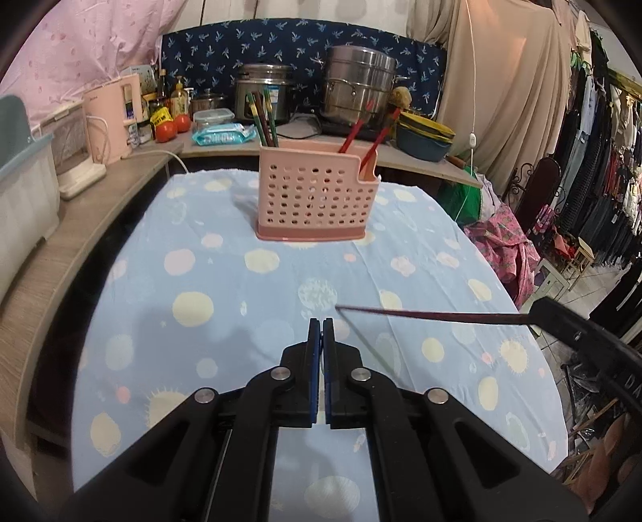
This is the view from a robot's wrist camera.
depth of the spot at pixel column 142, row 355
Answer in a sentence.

Seen from the camera, the spot at pixel column 142, row 355 lies at a depth of 8.1 inches.

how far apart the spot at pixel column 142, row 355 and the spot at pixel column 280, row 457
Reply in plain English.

Straight-line distance, the spot at pixel column 142, row 355 to the spot at pixel column 280, row 457: 7.1 inches.

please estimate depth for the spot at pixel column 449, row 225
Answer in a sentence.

The spot at pixel column 449, row 225 sits 20.7 inches from the camera.

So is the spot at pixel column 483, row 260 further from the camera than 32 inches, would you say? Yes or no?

No

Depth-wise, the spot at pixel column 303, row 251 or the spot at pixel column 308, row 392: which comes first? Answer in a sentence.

Of the spot at pixel column 303, row 251 and the spot at pixel column 308, row 392, the camera is closer to the spot at pixel column 308, row 392.

